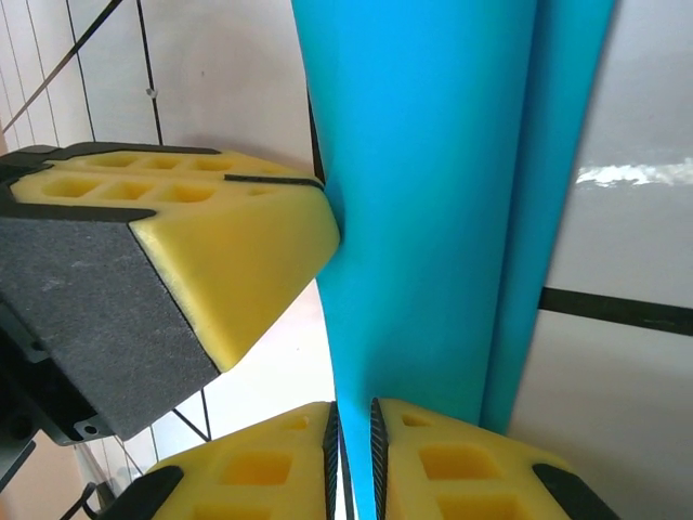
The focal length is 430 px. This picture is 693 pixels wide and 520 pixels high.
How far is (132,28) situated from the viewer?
0.172 meters

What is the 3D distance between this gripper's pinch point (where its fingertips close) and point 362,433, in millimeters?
12

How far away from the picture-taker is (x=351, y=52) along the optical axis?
0.078m

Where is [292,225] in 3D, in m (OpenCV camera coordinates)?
(-0.011, -0.008, 0.089)

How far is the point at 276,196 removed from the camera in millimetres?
88

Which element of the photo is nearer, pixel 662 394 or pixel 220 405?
pixel 662 394

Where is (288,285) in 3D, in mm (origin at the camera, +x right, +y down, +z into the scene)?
(-12, 4, 91)

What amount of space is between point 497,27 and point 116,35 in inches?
7.38

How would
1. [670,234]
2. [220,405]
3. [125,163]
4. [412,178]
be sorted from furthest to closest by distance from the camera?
[220,405] > [125,163] > [412,178] > [670,234]

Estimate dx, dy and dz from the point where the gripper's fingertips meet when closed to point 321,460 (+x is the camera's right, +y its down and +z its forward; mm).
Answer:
(-6, -4, -27)

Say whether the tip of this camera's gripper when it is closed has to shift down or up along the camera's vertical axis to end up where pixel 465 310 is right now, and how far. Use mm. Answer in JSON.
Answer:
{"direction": "up", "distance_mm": 26}

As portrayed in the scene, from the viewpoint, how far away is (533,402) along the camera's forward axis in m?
0.077

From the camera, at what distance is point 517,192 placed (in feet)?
0.227

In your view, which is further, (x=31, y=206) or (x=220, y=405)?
(x=220, y=405)

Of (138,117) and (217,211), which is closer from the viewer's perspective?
(217,211)

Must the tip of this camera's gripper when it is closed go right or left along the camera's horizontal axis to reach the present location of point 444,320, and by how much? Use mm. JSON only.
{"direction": "right", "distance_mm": 17}

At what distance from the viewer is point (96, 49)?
209 millimetres

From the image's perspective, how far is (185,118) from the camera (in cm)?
15.4

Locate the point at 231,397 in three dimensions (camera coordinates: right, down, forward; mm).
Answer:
(-47, 55, 176)

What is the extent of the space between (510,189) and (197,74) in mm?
116

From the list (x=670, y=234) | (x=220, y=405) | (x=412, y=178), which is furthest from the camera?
(x=220, y=405)

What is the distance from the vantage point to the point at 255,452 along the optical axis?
0.070m

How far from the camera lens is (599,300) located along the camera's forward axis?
6.5 cm

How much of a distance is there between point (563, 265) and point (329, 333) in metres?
0.059

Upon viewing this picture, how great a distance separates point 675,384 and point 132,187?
102mm

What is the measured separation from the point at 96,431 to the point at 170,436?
17.1 centimetres
